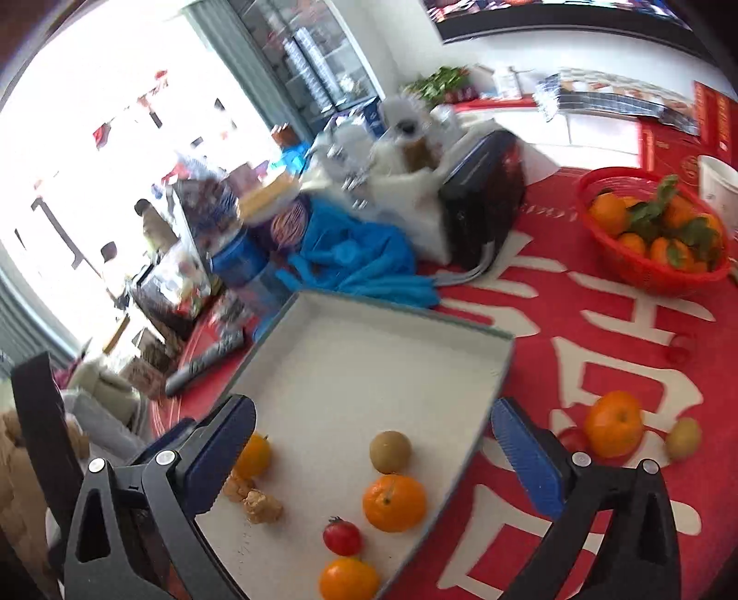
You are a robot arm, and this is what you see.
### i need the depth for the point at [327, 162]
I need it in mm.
234 mm.

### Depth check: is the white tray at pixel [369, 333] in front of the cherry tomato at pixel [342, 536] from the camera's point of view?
No.

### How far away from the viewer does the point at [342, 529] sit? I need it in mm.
131 mm.

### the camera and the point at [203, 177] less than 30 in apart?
Yes.

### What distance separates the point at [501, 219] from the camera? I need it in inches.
9.0 in.

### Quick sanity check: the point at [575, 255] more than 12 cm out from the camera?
Yes.

